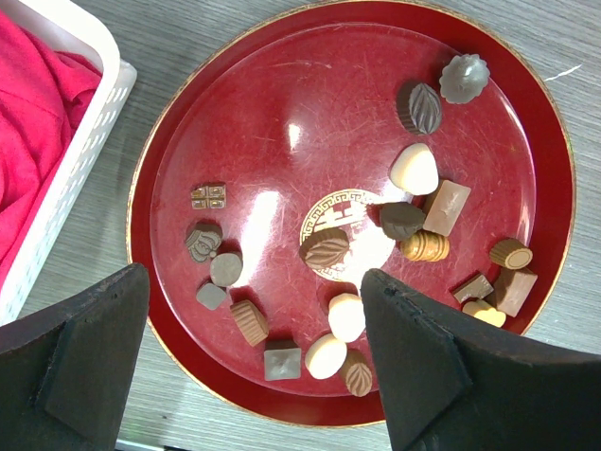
How far away from the fingertips is the red plate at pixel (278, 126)? I need it in mm. Roughly is fine.
147
left/right distance from the fingertips to the chocolate at pixel (445, 202)
I need it in mm. Roughly is fine. Positive means right.
128
In the direction the gripper is pointing, how far off is the chocolate at pixel (445, 202)? I need it in mm. Roughly is fine.
107
